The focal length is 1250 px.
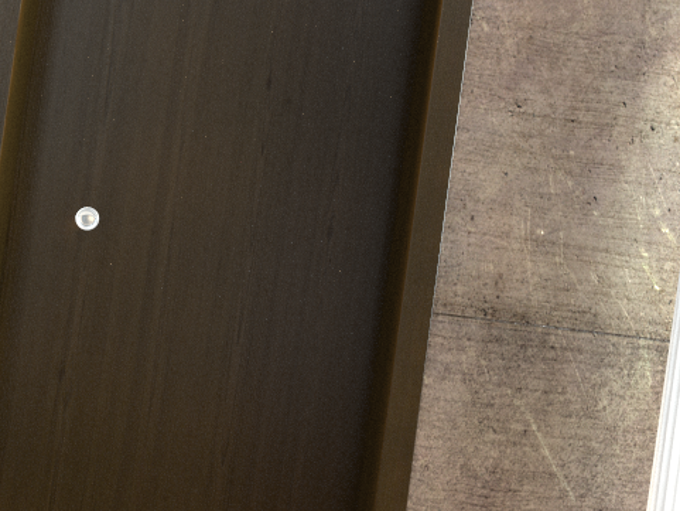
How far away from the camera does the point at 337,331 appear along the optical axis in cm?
292

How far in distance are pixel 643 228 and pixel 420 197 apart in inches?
19.8

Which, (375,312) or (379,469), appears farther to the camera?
(375,312)

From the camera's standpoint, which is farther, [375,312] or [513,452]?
[375,312]

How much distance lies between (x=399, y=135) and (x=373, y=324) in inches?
17.4

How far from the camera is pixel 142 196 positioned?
9.32ft

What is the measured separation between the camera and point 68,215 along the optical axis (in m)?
2.83

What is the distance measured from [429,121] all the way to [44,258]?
0.91 m

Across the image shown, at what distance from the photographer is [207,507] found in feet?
9.57

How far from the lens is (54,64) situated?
279 centimetres

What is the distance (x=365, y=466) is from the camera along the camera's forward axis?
2.90 m

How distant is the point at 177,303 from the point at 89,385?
0.26m

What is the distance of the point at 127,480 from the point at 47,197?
66cm

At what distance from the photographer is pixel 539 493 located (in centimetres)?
276

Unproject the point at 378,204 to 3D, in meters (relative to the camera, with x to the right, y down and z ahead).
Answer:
(0.09, -0.12, 2.90)

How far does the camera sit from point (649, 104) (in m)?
2.71

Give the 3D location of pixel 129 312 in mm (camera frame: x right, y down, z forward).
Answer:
(-472, 125, 2859)

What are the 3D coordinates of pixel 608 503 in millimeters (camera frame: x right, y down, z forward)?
(589, 540, 2776)

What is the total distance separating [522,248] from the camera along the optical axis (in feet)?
8.88

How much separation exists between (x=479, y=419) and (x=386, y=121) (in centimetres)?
71
